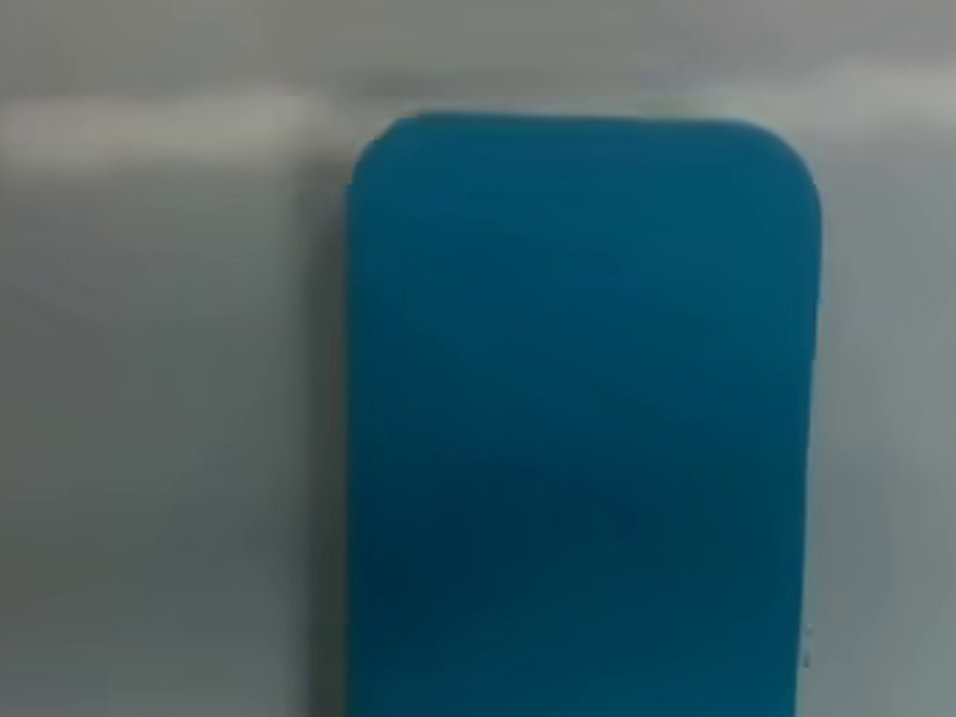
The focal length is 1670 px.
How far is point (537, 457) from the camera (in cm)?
18.2
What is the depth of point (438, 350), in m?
0.179
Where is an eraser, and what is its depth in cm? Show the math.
Position in the image: (578, 528)
Opposite edges: (347, 623), (800, 638)
Size in pixels = sqrt((800 - 347)^2 + (638 - 623)^2) = 453 px
Physical size ≈ 5.0 cm
Distance = focal length * physical size / size in pixels = 1670 * 5.0 / 453 = 18.4 cm
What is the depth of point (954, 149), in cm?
20.8
